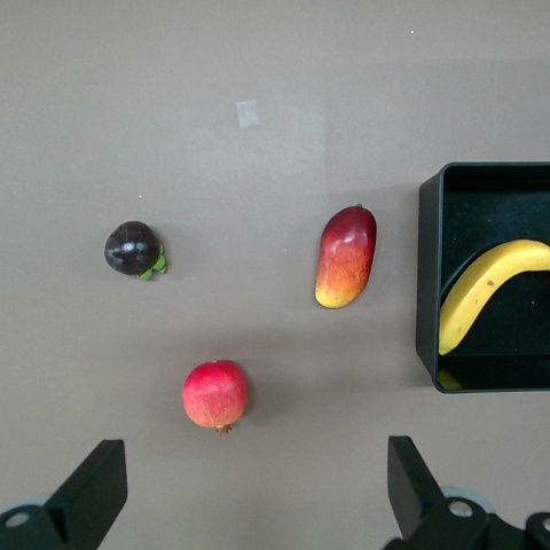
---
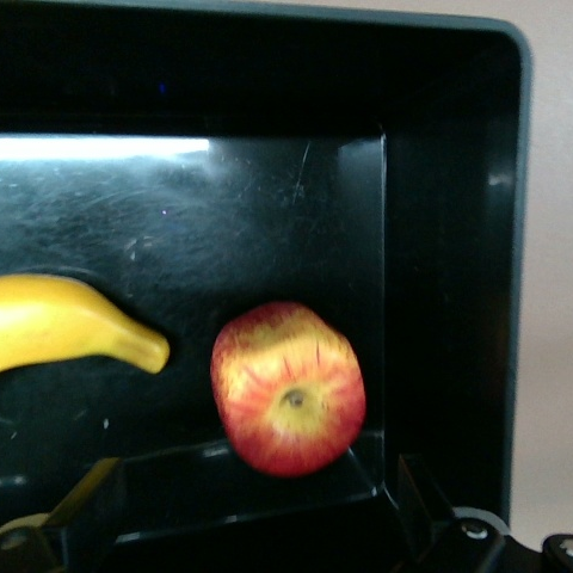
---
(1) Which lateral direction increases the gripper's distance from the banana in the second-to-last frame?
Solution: left
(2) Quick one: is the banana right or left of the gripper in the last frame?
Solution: left
